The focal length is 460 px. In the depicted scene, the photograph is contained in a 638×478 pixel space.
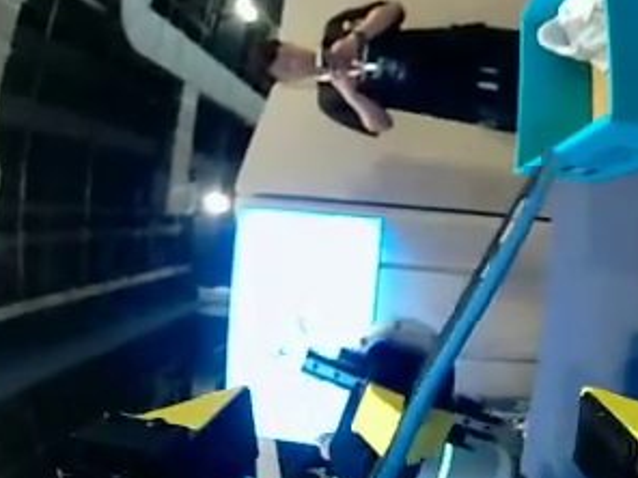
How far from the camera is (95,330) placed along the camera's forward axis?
4.154 m

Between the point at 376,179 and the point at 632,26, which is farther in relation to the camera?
the point at 376,179

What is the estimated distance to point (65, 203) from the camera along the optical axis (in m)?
3.685

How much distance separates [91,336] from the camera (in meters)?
4.101

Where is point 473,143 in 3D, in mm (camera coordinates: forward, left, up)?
(1980, -704, 448)

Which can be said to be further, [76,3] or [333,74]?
[76,3]

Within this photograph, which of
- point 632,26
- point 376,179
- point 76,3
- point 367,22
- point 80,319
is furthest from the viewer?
point 80,319

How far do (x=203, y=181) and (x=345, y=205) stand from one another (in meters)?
3.741

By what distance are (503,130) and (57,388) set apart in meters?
4.285

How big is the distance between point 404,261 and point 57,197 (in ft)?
10.548

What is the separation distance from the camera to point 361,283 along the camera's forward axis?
194.3 cm

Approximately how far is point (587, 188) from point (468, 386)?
1.670 meters

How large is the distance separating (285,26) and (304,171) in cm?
85.0

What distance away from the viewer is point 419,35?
1779 mm

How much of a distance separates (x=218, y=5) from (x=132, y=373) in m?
4.333

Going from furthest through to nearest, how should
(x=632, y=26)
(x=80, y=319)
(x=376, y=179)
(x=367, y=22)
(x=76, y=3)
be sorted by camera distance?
(x=80, y=319)
(x=76, y=3)
(x=376, y=179)
(x=367, y=22)
(x=632, y=26)

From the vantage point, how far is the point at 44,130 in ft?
10.800

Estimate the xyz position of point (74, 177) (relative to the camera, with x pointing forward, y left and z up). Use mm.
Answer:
(3720, 2281, 532)

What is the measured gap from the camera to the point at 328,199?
2.044 meters

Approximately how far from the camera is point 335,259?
6.456 ft

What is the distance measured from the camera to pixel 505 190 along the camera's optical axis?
1.932 m

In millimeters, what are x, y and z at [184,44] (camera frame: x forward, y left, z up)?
(4662, 1612, 2150)

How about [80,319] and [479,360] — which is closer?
[479,360]
